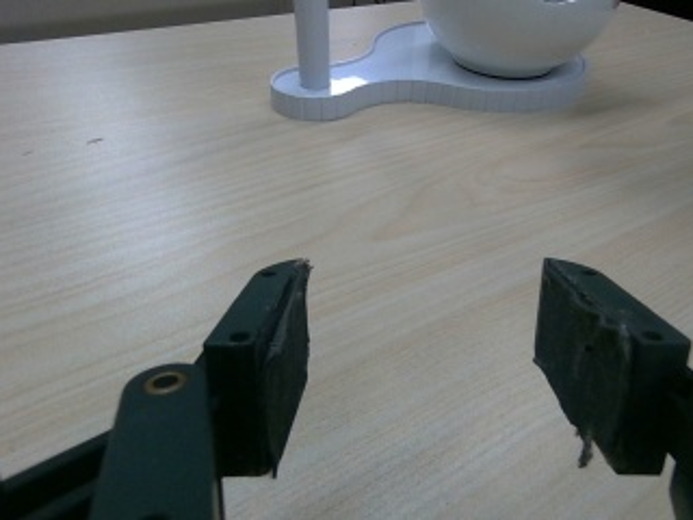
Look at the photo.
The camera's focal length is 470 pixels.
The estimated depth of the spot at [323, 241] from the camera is 0.21 metres.
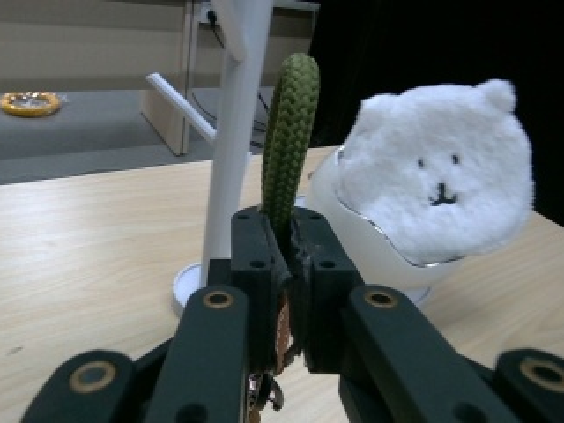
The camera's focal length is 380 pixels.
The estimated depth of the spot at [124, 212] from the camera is 0.36 metres.
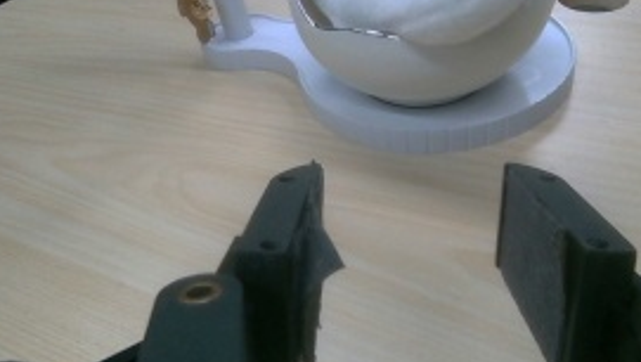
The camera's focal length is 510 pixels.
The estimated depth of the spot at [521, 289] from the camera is 0.09 metres.
